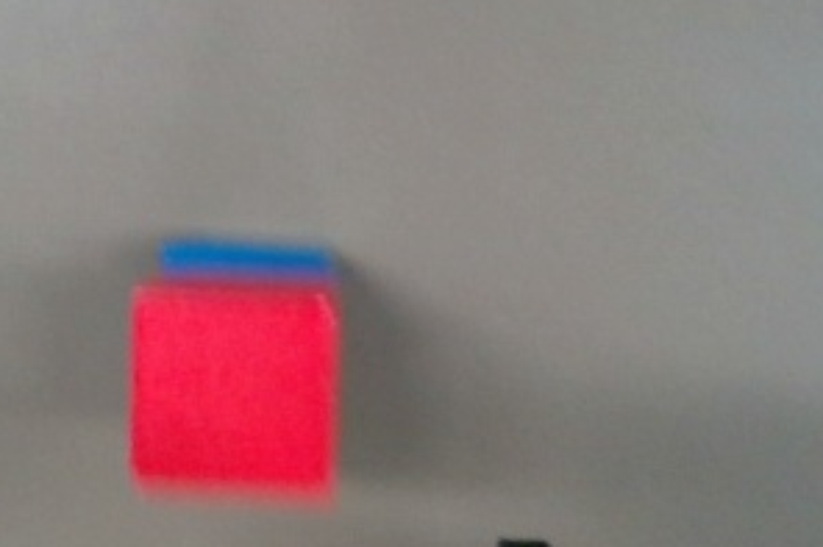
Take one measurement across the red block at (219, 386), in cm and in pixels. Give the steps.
Real span ≈ 5.0 cm
Edges: (132, 384), (335, 390)
Span in pixels = √((335 − 132)² + (390 − 384)²) = 203 px
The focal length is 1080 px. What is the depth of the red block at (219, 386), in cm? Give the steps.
Distance = focal length × real span / span in pixels = 1080 × 5.0 / 203 = 26.6 cm
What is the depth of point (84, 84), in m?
0.361
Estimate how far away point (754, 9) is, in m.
0.342
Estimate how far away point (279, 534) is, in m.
0.360
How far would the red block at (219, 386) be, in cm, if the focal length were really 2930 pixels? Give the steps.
Distance = focal length × real span / span in pixels = 2930 × 5.0 / 203 = 72.2 cm
